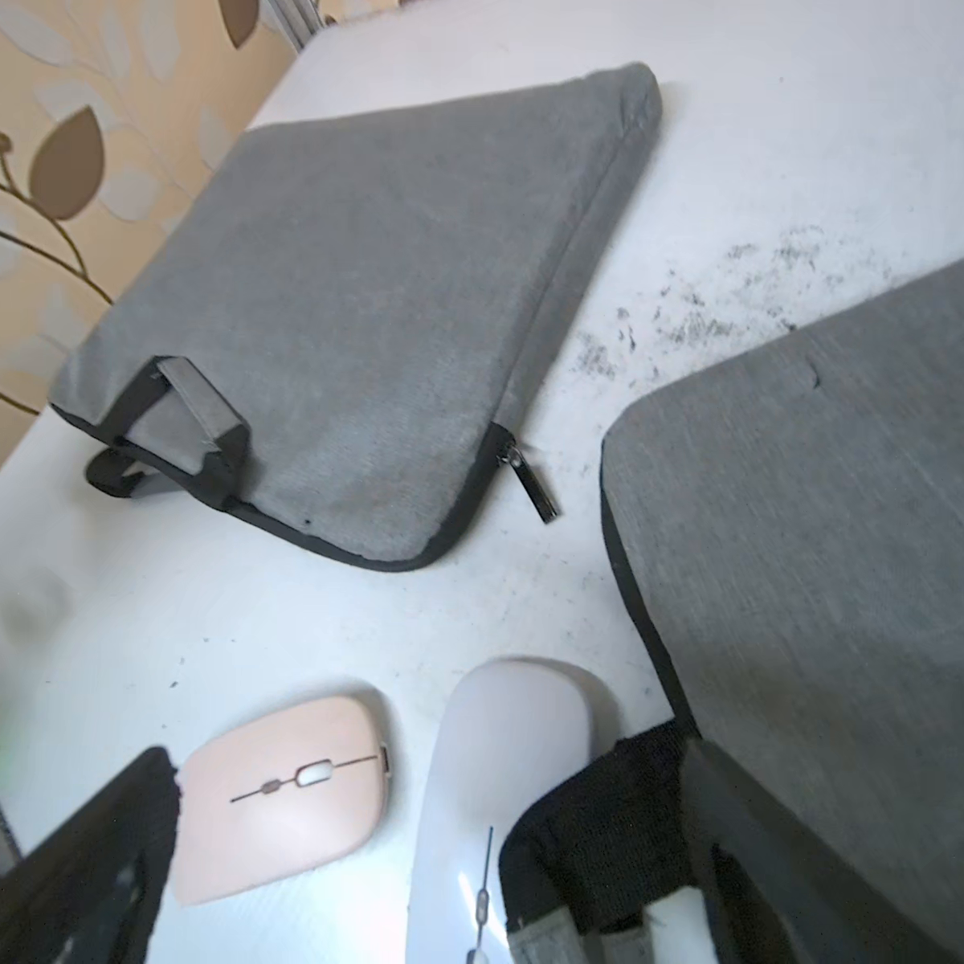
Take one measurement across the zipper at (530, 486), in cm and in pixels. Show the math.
Physical size ~ 3.9 cm
Endpoints: (505, 445), (551, 521)
Apparent size = sqrt((551 - 505)**2 + (521 - 445)**2) = 89 px
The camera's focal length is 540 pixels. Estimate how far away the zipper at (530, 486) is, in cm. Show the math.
Distance from the camera = focal length * physical size / apparent size = 540 * 3.9 / 89 = 23.7 cm
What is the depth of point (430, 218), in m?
0.323
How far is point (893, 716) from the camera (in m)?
0.145
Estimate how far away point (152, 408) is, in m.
0.361
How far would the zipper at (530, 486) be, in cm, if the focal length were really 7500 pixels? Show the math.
Distance from the camera = focal length * physical size / apparent size = 7500 * 3.9 / 89 = 328.7 cm
